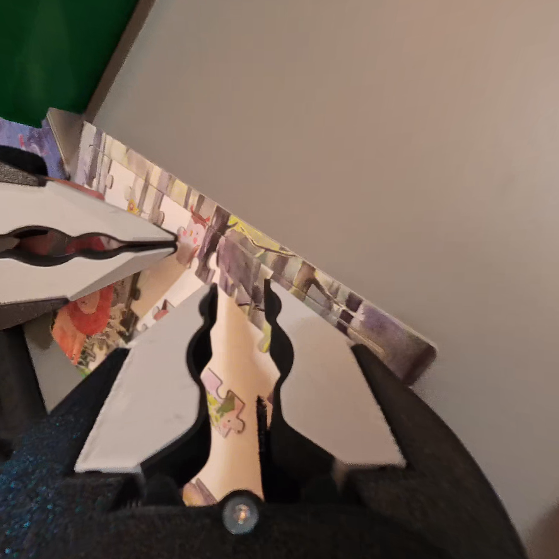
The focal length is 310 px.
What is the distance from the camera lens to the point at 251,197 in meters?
0.174

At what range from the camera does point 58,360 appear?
0.309 meters

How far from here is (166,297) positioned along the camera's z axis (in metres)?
0.212

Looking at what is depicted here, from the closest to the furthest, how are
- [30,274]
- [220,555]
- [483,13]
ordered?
1. [220,555]
2. [483,13]
3. [30,274]

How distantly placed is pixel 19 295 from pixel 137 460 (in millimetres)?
147

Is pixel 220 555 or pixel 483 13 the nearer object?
pixel 220 555

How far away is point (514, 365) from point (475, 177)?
2.66 inches

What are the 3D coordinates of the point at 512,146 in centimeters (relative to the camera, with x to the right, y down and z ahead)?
(7.5, -4.2, 12.0)

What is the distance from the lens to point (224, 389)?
18.6 cm

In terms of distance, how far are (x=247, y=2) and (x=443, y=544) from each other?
0.729 ft

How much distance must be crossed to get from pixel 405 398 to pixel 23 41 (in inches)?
11.19

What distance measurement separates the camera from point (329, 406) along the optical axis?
74mm

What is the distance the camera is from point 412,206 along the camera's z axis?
0.441 feet

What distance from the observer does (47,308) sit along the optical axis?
156 millimetres

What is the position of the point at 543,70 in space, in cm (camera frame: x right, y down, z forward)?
(8.0, -6.2, 11.6)

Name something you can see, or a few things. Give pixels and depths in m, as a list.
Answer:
- board [14,24]: 0.186 m

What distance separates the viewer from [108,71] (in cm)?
23.8
